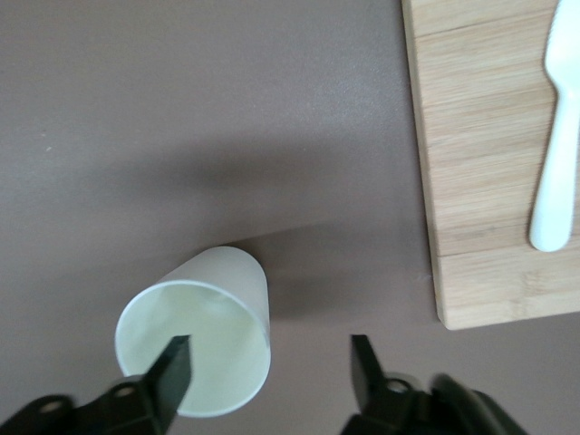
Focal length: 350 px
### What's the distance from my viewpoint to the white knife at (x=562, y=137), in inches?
From the lens, the white knife at (x=562, y=137) is about 7.9 inches away.

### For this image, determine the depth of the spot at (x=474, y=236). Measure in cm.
From where the picture was taken, the spot at (x=474, y=236) is about 21.9 centimeters away.

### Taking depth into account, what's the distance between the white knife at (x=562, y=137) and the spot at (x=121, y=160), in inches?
The Euclidean distance from the white knife at (x=562, y=137) to the spot at (x=121, y=160) measures 10.7 inches.

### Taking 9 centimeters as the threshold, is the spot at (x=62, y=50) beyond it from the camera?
yep

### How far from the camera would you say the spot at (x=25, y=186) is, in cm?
The z-distance from the camera to the spot at (x=25, y=186) is 23.6 centimeters.

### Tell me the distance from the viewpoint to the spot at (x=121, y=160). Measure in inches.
The camera sees the spot at (x=121, y=160) at a depth of 9.0 inches.

